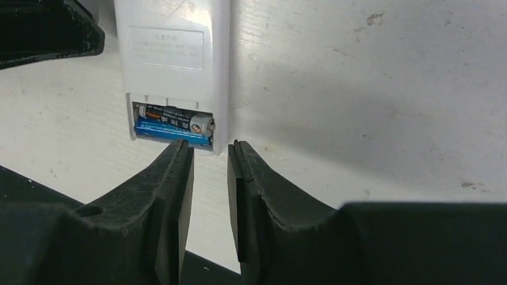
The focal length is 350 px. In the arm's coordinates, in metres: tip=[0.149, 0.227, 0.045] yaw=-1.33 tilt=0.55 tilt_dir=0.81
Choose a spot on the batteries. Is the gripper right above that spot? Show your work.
Batteries: pixel (171, 127)
Where the gripper would land: (230, 113)
Offset right in the picture ≈ -0.029 m
Offset up in the picture ≈ -0.009 m
Picture right, in the arm's axes = (cos(yaw), sin(yaw)) = (cos(-1.33), sin(-1.33)) = (0.238, -0.971)
Picture up, in the arm's axes = (-sin(yaw), cos(yaw)) = (0.971, 0.238)
Move = offset right × picture right + offset up × picture up = -0.029 × (0.238, -0.971) + (-0.009) × (0.971, 0.238) = (-0.016, 0.026) m
Target = tip + move = (0.149, 0.227) + (-0.016, 0.026) = (0.133, 0.253) m
Distance to move = √((-0.016)² + 0.026²) = 0.031 m
Lined up (within 0.02 m)? 0.031 ≥ 0.02, so no
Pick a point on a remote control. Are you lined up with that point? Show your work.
Remote control: pixel (168, 5)
Where the gripper would land: (230, 113)
Offset right in the picture ≈ -0.026 m
Offset up in the picture ≈ 0.053 m
Picture right, in the arm's axes = (cos(yaw), sin(yaw)) = (cos(-1.33), sin(-1.33)) = (0.238, -0.971)
Picture up, in the arm's axes = (-sin(yaw), cos(yaw)) = (0.971, 0.238)
Move = offset right × picture right + offset up × picture up = -0.026 × (0.238, -0.971) + 0.053 × (0.971, 0.238) = (0.045, 0.038) m
Target = tip + move = (0.149, 0.227) + (0.045, 0.038) = (0.194, 0.265) m
Distance to move = √(0.045² + 0.038²) = 0.059 m
Lined up (within 0.02 m)? 0.059 ≥ 0.02, so no
